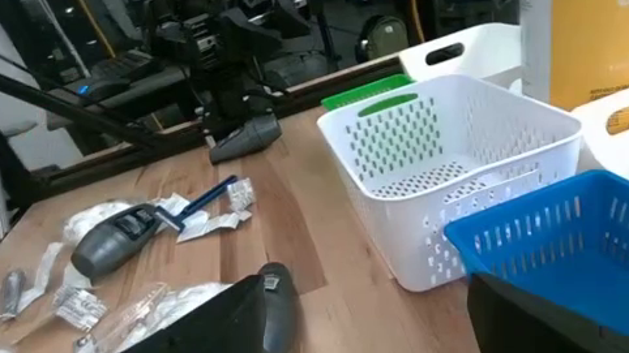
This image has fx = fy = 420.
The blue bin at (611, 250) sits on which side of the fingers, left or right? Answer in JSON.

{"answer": "right"}

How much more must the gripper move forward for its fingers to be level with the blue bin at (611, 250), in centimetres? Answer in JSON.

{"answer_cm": 14.7}

